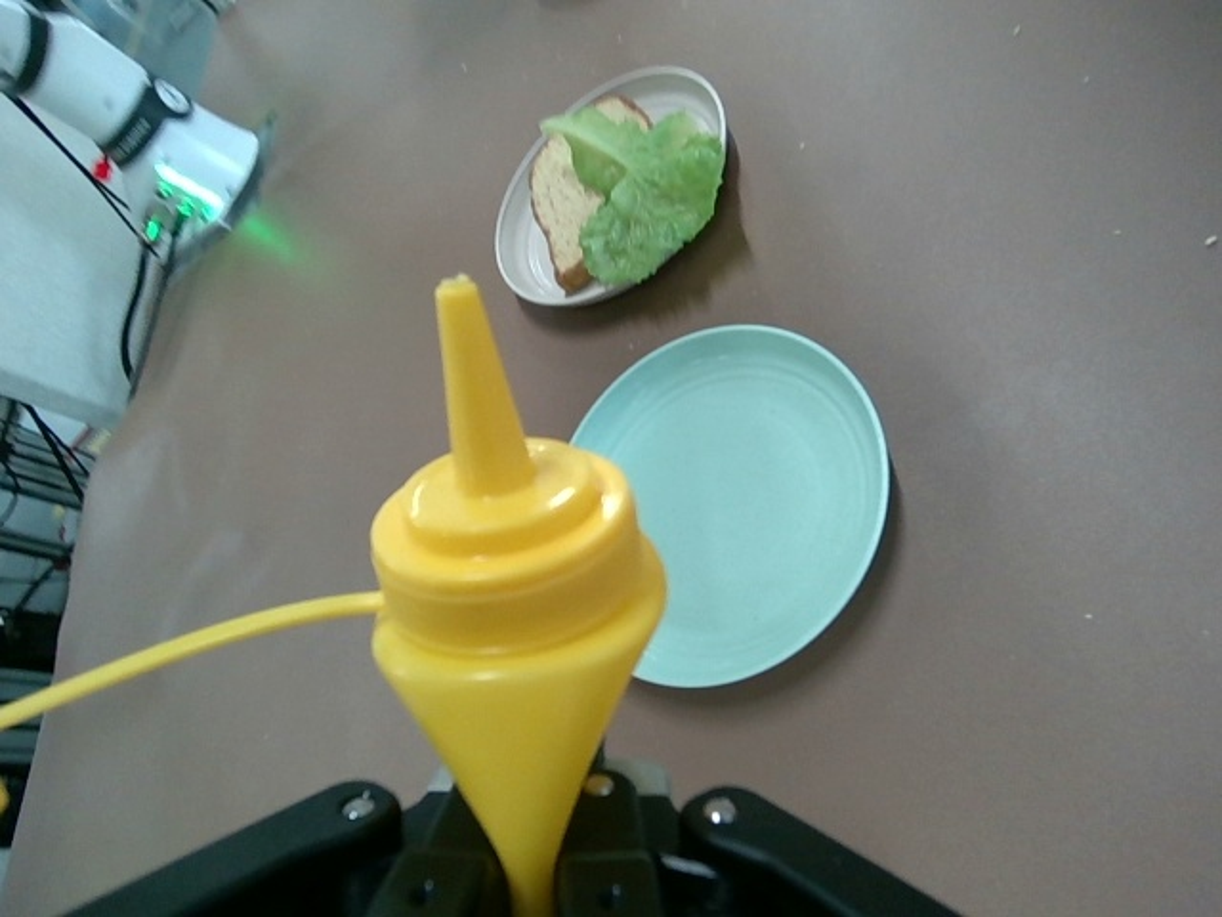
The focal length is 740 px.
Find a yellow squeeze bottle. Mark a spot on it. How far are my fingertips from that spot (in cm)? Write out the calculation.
Where the fingertips would meet: at (566, 731), depth ≈ 16.4 cm
Yellow squeeze bottle: at (520, 572), depth ≈ 9.1 cm
Ahead = object depth − fingertip depth = 9.1 − 16.4 = -7.3 cm
Right of the fingertips ≈ -0.1 cm
Down from the fingertips ≈ -4.6 cm
Straight-line distance = √(ahead² + right² + down²) = √((-7.3)² + (-0.1)² + (-4.6)²) = 8.6 cm
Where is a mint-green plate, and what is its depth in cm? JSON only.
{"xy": [745, 438], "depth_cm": 40.7}
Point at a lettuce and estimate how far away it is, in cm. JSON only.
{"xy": [655, 176], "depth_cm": 46.9}
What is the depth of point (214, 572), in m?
0.679
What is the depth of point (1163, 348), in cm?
31.4
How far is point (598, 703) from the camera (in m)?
0.101
